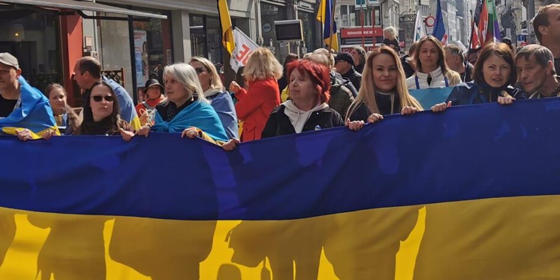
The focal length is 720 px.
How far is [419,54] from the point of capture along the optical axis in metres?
6.98

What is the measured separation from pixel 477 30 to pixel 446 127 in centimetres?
775

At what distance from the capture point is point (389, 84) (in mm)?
5034

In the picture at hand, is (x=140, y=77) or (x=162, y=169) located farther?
(x=140, y=77)

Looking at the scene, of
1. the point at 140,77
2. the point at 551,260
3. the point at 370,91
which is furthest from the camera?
the point at 140,77

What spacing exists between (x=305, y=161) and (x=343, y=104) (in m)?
1.93

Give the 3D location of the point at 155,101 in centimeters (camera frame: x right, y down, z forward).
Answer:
(-153, -48, 878)

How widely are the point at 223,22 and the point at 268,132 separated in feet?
21.3

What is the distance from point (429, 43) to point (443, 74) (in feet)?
1.07

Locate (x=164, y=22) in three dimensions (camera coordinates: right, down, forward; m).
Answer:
(-3.30, -3.35, 20.35)

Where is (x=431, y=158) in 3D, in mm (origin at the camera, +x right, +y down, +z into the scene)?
(915, 113, 4372)

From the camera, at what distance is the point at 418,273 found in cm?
429

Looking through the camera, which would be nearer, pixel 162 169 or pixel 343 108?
pixel 162 169

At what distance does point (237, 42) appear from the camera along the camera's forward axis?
11676mm

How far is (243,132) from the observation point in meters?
6.85

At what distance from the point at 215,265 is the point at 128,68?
14.0 m

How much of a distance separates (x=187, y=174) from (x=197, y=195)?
151 millimetres

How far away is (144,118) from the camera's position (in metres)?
6.52

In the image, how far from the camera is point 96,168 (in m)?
4.75

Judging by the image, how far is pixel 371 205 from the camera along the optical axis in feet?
14.4

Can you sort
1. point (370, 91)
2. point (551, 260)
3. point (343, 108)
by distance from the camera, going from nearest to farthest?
point (551, 260), point (370, 91), point (343, 108)

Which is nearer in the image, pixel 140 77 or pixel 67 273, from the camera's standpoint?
pixel 67 273

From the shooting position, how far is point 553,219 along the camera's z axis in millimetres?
4198
